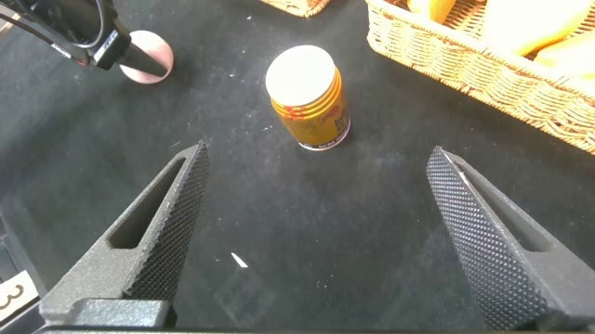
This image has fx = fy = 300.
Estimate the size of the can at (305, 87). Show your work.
Physical span ≈ 10.5 cm
Edges: (293, 47), (325, 149)
Span in the image = sqrt((325 - 293)^2 + (149 - 47)^2) = 107 px
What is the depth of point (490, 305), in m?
0.083
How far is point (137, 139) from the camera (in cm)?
40.7
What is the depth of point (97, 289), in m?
0.067
